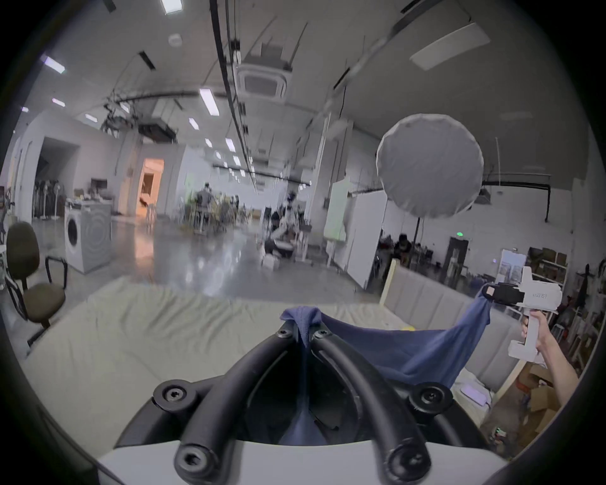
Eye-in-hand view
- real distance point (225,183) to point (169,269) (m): 5.64
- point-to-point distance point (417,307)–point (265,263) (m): 2.86
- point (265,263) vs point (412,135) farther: point (265,263)
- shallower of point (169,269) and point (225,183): point (169,269)
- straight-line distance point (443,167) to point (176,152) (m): 7.75
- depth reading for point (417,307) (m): 1.01
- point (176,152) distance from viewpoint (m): 5.18
